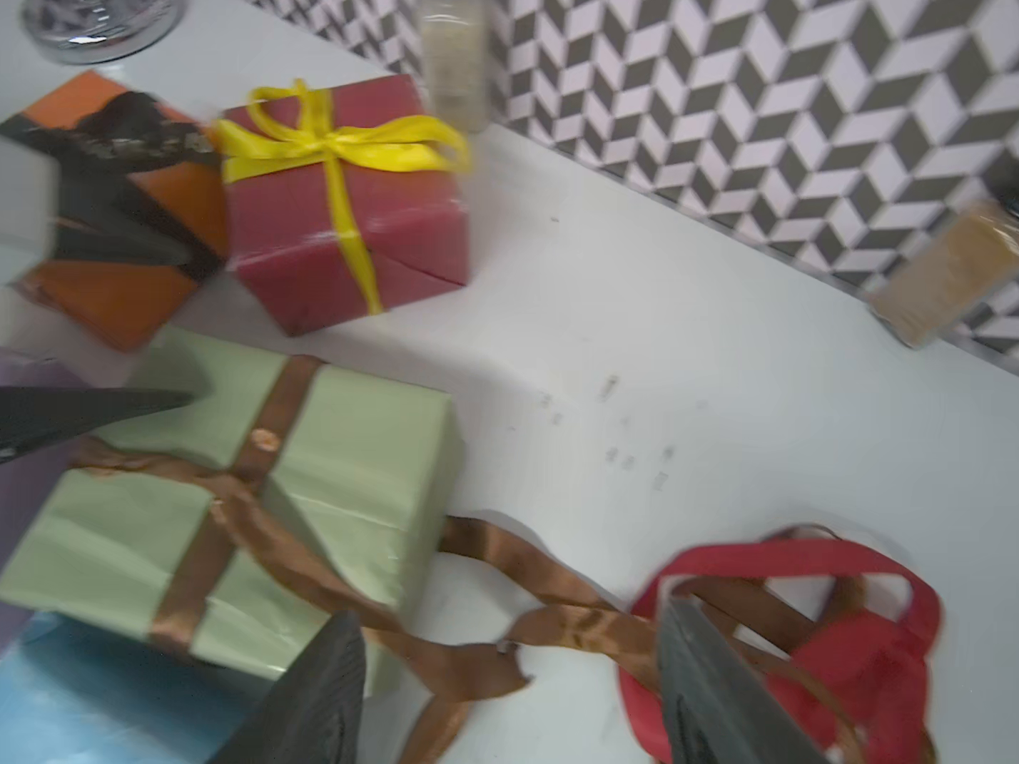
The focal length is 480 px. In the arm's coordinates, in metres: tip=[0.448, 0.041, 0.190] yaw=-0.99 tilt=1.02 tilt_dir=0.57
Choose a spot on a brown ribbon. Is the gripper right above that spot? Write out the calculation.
Brown ribbon: pixel (467, 673)
Spot straight below the gripper: (460, 655)
Offset right in the image ≈ 0.003 m
Offset up in the image ≈ -0.008 m
Image right, in the arm's axes = (cos(yaw), sin(yaw)) = (cos(-0.99), sin(-0.99)) = (0.549, -0.836)
Image up, in the arm's axes = (-sin(yaw), cos(yaw)) = (0.836, 0.549)
Move = offset right · image right + offset up · image up = 0.003 · (0.549, -0.836) + (-0.008) · (0.836, 0.549) = (-0.005, -0.007) m
New position = tip + move = (0.448, 0.041) + (-0.005, -0.007) = (0.443, 0.034) m
Distance to move = √((-0.005)² + (-0.007)²) = 0.009 m
Lined up (within 0.02 m)? 0.009 < 0.02, so yes
